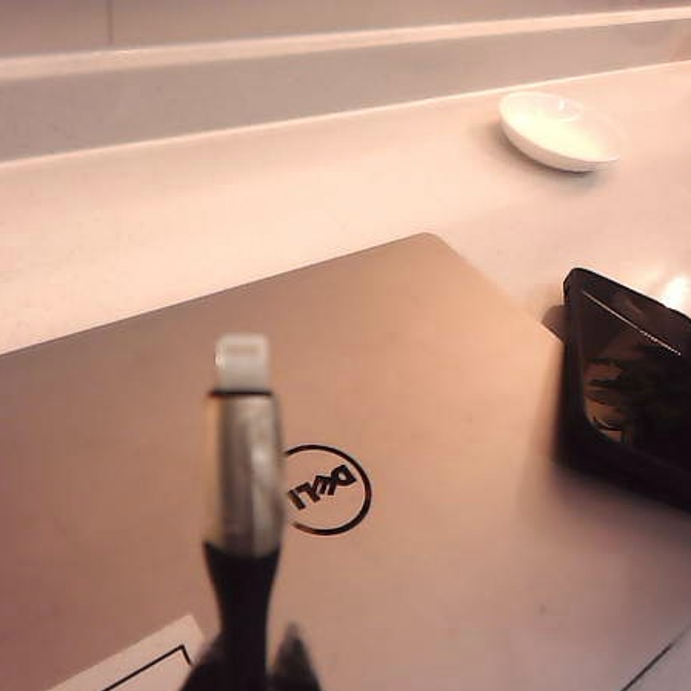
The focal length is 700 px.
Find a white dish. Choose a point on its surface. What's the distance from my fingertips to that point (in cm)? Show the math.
Where the fingertips would meet: pixel (257, 651), depth ≈ 9.5 cm
White dish: pixel (559, 130), depth ≈ 56.6 cm
Forward = object depth - fingertip depth = 56.6 - 9.5 = 47.1 cm
Right of the fingertips ≈ 19.8 cm
Down from the fingertips ≈ -23.3 cm
Distance = √(forward² + right² + down²) = √(47.1² + 19.8² + (-23.3)²) = 56.2 cm
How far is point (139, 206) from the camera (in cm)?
39.8
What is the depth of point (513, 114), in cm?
55.3
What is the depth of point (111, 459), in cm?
25.3
